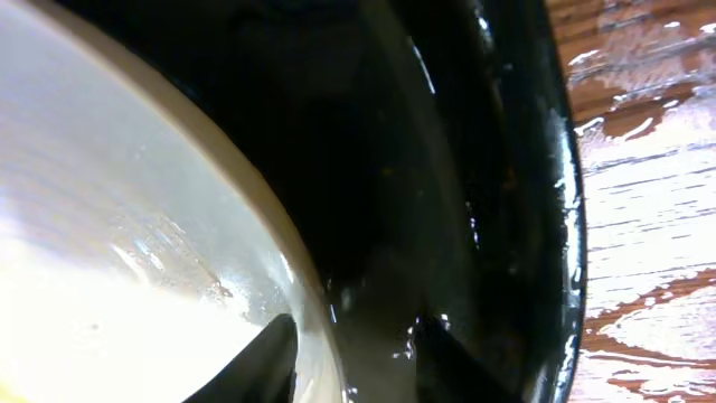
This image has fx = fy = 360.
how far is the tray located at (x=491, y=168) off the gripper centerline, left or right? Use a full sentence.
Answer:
The left/right gap between the gripper fingers and the tray located at (x=491, y=168) measures 1.1 inches to the right.
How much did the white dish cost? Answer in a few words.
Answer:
Can't tell from the photo.
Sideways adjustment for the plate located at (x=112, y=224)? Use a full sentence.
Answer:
The lateral move that lines the hand up with the plate located at (x=112, y=224) is 2.4 inches to the left.
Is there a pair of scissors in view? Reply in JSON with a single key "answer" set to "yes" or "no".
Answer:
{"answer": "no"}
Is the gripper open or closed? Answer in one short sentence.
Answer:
The gripper is open.
